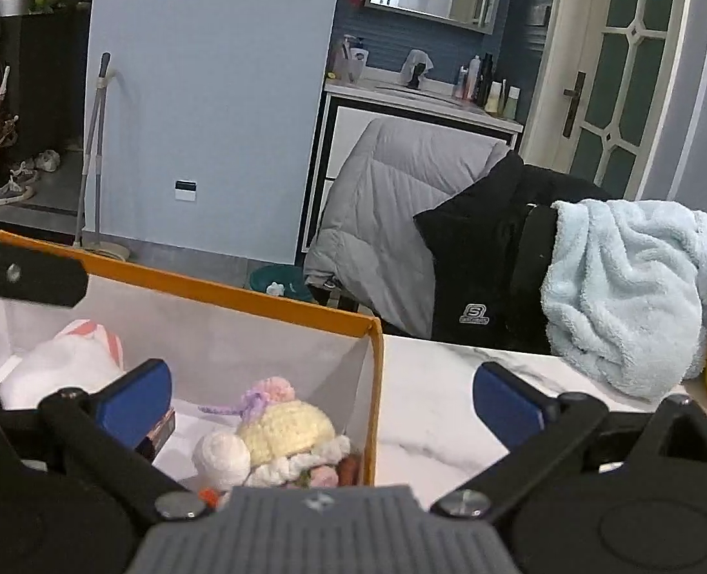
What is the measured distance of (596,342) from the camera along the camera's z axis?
0.483m

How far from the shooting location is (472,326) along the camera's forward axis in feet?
2.400

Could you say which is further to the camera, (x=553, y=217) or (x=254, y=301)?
(x=553, y=217)

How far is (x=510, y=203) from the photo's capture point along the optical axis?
28.04 inches

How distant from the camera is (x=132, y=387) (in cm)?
10.2

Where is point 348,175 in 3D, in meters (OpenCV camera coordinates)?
(-0.008, -0.200, 0.857)

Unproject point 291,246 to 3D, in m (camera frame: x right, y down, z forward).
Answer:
(-0.248, -0.160, 1.920)

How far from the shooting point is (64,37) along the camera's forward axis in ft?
7.859

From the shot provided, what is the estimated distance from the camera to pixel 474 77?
2047 millimetres

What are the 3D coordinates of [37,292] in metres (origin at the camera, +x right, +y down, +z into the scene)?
(-0.101, 0.004, 0.131)

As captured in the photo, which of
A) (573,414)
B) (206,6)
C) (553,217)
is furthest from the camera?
(206,6)

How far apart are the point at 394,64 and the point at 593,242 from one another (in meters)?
1.814

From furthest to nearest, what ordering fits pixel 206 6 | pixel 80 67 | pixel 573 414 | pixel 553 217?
pixel 80 67
pixel 206 6
pixel 553 217
pixel 573 414

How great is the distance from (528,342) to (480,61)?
72.62 inches

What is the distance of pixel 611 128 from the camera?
1.322 meters

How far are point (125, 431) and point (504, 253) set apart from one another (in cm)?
68.1

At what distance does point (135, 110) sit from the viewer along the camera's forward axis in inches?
62.25

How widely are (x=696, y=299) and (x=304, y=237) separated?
5.302 ft

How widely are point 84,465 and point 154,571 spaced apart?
0.031 m

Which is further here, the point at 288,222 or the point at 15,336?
the point at 288,222

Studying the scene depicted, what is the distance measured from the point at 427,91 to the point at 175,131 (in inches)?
44.62

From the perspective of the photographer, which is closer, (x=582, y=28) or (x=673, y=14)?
(x=673, y=14)

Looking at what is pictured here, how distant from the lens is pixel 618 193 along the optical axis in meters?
1.269
